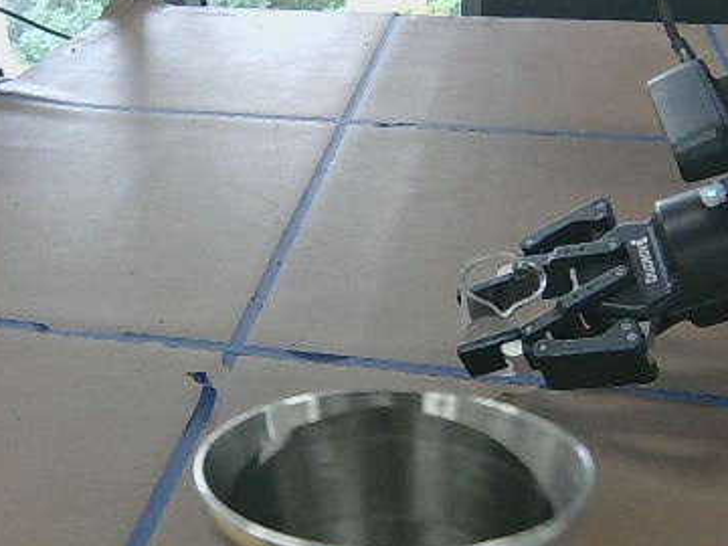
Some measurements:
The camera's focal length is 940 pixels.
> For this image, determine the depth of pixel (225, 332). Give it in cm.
62.4 cm
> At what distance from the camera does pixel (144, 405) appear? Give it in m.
0.555 m
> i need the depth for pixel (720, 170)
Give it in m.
0.467 m
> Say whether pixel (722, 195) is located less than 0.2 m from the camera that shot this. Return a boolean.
false
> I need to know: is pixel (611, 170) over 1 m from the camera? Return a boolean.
false
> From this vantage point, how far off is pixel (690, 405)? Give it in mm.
559 mm
